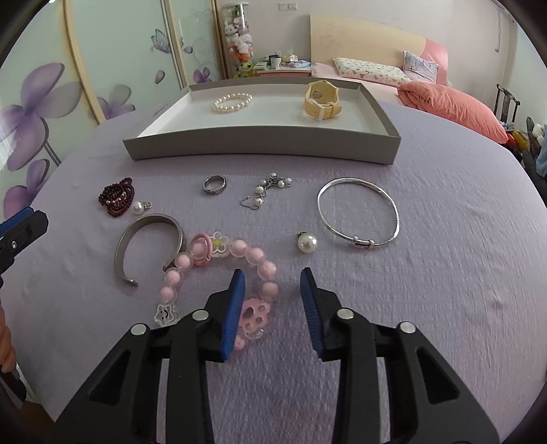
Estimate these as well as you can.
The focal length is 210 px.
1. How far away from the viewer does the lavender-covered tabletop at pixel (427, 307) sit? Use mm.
107 mm
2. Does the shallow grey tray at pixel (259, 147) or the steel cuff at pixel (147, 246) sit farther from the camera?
The shallow grey tray
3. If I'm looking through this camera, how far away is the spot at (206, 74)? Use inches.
56.7 in
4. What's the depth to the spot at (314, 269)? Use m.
0.134 m
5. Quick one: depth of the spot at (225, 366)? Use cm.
9.9 cm
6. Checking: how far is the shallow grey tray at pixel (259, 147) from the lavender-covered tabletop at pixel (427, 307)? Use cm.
20.3 cm
